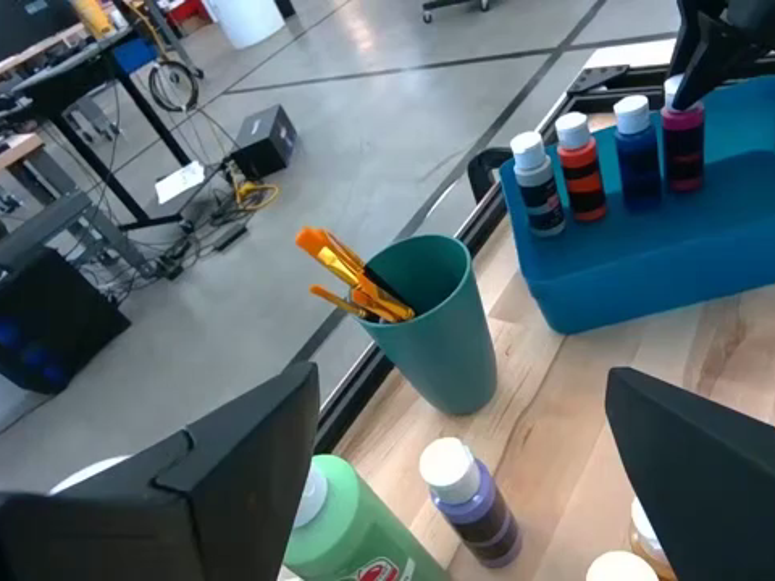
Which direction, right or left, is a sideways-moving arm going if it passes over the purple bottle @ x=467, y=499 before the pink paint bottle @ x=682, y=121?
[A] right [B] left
[A]
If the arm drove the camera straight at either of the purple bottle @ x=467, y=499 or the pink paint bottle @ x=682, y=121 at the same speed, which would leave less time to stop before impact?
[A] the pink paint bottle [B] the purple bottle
[B]
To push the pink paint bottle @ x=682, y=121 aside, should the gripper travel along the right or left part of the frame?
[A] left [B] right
[B]
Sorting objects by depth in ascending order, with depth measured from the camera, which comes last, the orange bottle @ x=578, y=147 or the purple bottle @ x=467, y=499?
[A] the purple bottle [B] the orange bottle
[B]
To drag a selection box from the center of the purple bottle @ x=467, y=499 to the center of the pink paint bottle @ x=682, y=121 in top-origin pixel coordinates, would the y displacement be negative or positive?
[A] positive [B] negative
[B]
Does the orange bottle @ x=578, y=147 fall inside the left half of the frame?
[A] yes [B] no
[B]
